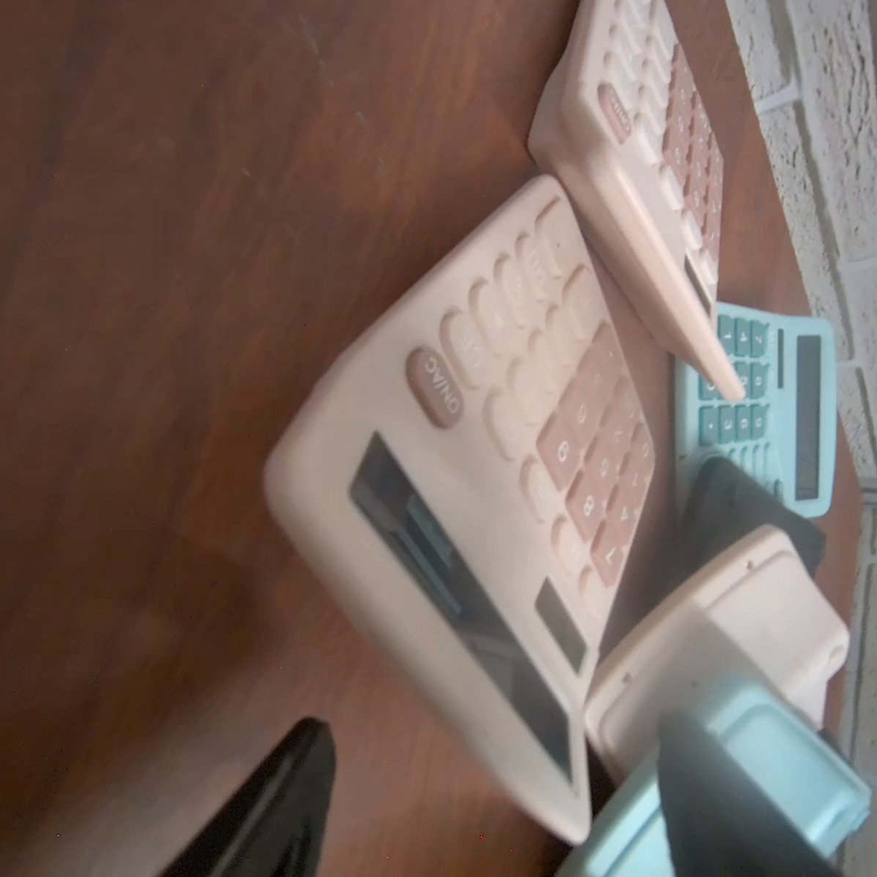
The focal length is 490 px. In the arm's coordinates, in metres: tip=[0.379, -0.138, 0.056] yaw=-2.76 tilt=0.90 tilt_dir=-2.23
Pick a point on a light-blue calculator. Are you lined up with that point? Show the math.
Light-blue calculator: at (775, 430)
Going straight down, the gripper lands at: (482, 721)
Offset right in the image ≈ 0.256 m
Offset up in the image ≈ 0.049 m
Image right, in the arm's axes = (cos(yaw), sin(yaw)) = (cos(-2.76), sin(-2.76)) = (-0.928, -0.372)
Image up, in the arm's axes = (-sin(yaw), cos(yaw)) = (0.372, -0.928)
Move = offset right · image right + offset up · image up = 0.256 · (-0.928, -0.372) + 0.049 · (0.372, -0.928) = (-0.219, -0.141) m
Target = tip + move = (0.379, -0.138) + (-0.219, -0.141) = (0.160, -0.279) m
Distance to move = √((-0.219)² + (-0.141)²) = 0.260 m
Lined up (within 0.02 m)? 0.260 ≥ 0.02, so no
